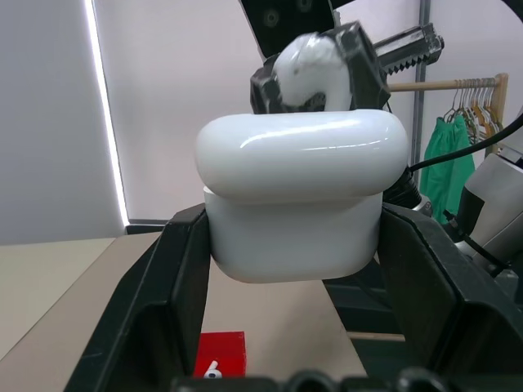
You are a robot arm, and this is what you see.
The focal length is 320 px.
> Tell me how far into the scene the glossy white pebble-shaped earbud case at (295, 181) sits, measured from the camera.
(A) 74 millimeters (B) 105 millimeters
A
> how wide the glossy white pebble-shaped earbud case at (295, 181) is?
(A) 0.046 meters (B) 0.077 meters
A
